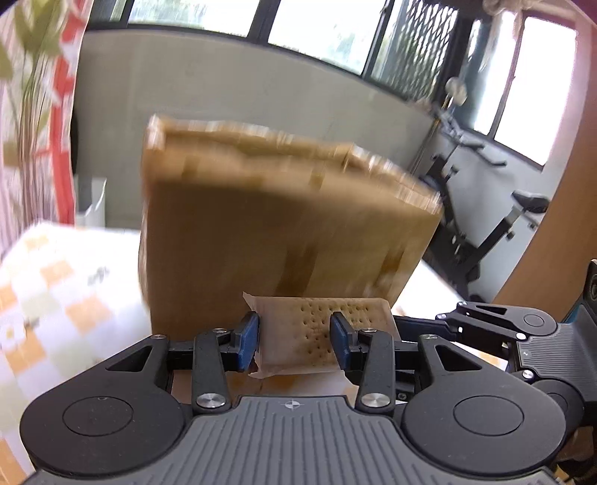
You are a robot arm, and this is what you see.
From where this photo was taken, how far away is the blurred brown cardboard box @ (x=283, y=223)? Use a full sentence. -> The camera's distance to the blurred brown cardboard box @ (x=283, y=223) comes out to 20.6 cm.
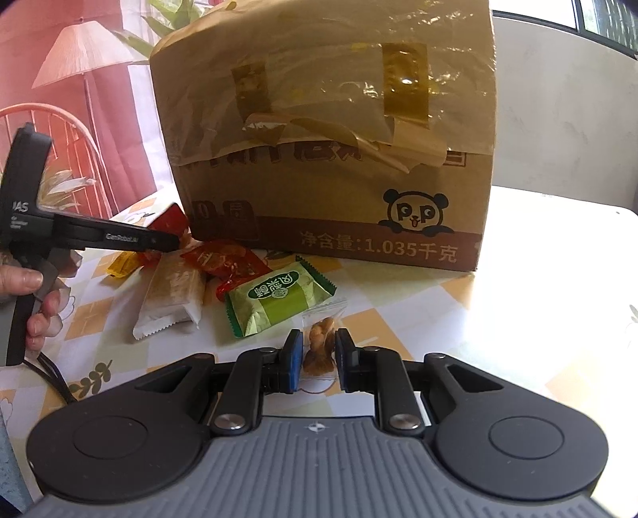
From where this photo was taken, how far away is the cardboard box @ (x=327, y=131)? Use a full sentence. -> The camera's distance to the cardboard box @ (x=327, y=131) comes out to 18.8 cm.
